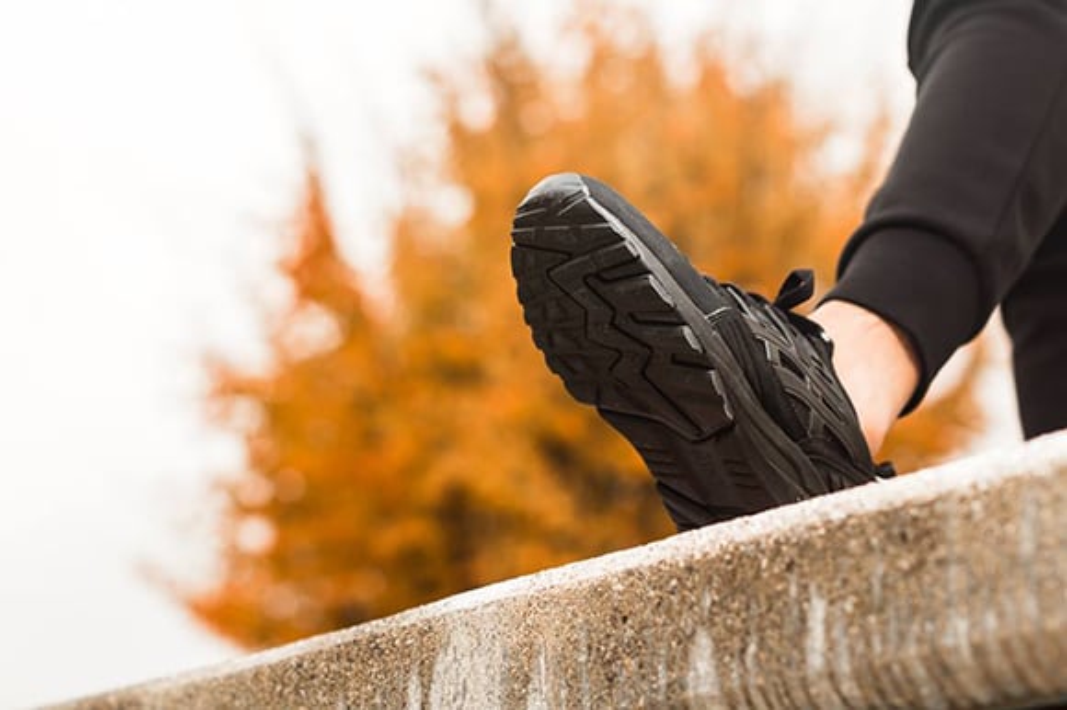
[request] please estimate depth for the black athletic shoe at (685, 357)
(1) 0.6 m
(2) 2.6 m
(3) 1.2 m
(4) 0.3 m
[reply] (3) 1.2 m
